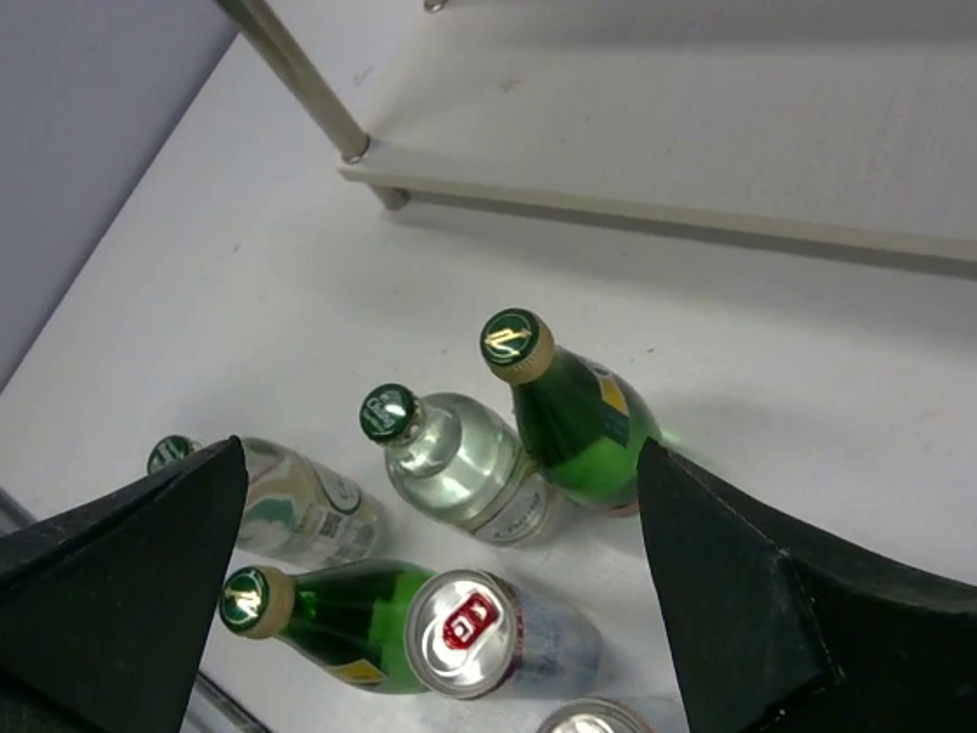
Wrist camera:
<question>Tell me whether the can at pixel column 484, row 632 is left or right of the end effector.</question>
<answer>Right</answer>
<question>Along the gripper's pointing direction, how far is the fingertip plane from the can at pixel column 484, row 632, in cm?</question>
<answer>Approximately 2 cm</answer>
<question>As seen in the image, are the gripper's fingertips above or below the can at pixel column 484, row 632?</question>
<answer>Above</answer>
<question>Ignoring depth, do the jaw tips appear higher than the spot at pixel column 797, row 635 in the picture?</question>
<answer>Yes</answer>
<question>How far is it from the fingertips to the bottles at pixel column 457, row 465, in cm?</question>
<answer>Approximately 18 cm</answer>
